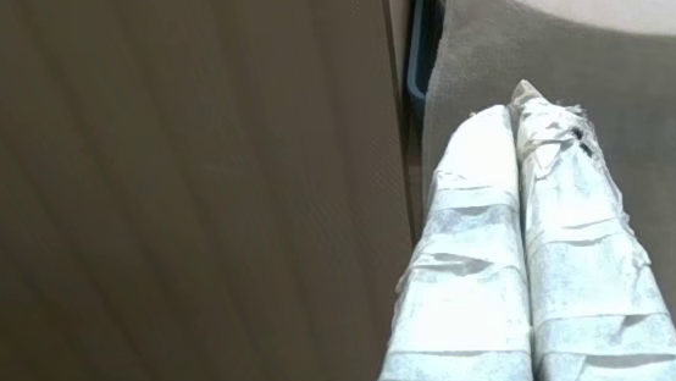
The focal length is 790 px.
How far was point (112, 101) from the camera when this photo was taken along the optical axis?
41.3 cm

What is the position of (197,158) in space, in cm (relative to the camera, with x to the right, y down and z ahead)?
(-7.4, -1.8, 43.5)

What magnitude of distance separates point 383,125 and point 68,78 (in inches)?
6.16

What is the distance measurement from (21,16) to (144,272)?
7.69 inches

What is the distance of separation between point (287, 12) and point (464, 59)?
100 millimetres

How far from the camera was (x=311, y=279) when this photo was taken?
0.504 m

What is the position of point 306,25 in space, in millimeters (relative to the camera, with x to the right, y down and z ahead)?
(-13, -75, 358)

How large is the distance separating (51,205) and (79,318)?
12.0cm

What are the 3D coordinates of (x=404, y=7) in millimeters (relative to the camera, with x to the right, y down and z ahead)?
(35, -94, 399)

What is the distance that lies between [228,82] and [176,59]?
2.6 cm

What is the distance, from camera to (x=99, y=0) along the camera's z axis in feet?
1.203

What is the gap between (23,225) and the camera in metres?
0.500

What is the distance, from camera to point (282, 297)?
1.721 feet

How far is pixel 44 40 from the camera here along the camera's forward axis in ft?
1.276

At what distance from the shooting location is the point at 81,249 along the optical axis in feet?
1.681

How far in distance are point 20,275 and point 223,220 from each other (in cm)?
15.9

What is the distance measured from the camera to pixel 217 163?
436 mm

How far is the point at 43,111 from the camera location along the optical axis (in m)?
0.426
